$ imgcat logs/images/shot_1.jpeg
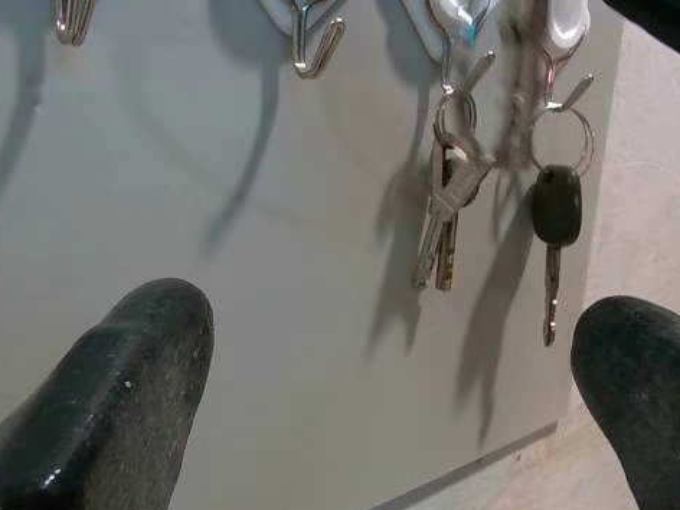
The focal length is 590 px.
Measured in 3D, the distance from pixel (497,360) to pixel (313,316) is 4 inches.
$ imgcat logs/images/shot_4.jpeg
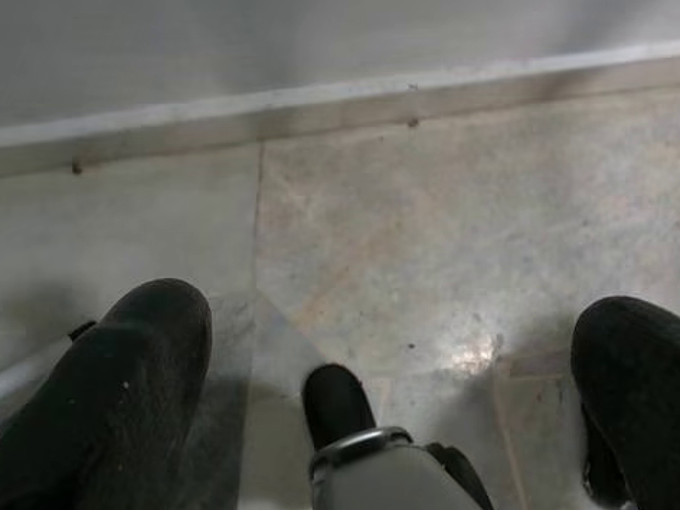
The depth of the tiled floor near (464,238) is 26 inches.
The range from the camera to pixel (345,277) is 26 inches.
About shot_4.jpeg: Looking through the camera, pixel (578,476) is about 25 inches away.
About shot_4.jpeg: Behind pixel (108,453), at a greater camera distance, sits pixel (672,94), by 25 inches.
